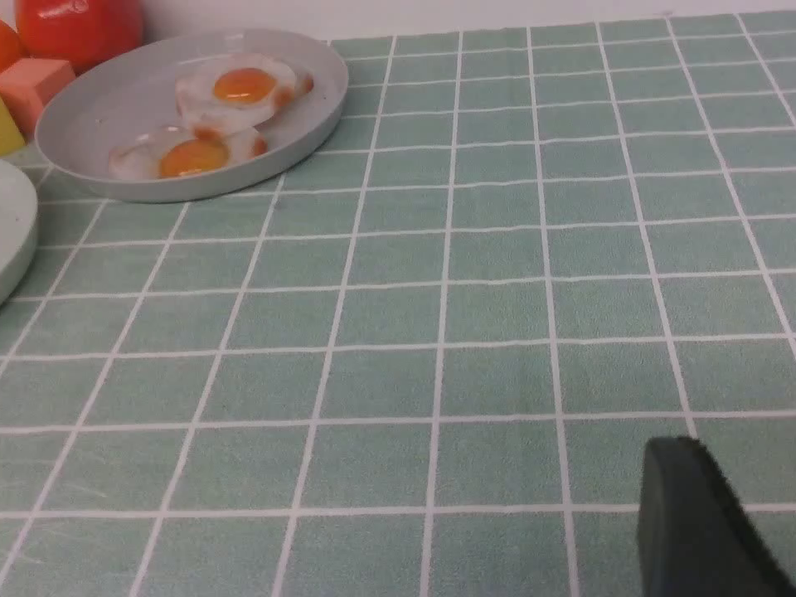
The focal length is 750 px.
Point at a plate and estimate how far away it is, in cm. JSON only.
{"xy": [114, 104], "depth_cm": 49.4}
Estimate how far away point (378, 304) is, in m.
0.343
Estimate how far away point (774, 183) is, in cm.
38.5
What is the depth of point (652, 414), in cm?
28.7
